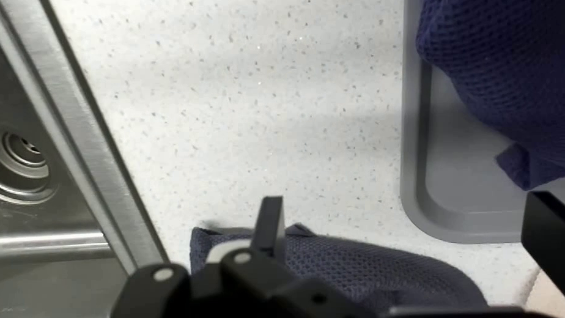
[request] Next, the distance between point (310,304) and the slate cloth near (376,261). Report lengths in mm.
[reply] 284 millimeters
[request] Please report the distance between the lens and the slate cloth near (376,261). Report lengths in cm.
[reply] 35.7 centimeters
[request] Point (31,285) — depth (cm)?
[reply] 56.4 centimeters
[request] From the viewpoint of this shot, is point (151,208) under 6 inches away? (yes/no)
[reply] no
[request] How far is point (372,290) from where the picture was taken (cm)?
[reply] 34.2 centimeters
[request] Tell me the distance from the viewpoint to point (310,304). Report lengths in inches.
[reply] 3.5 inches
